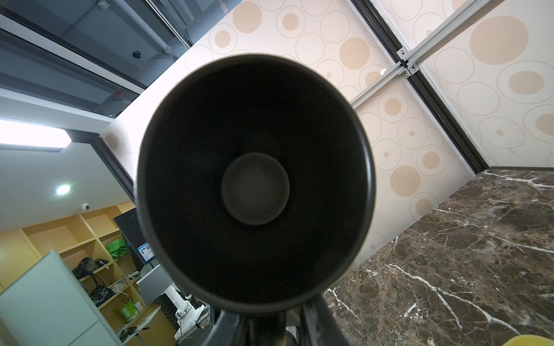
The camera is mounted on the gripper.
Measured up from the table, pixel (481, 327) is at 0 inches.
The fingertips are 15 inches off the table.
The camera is 16 inches above the table.
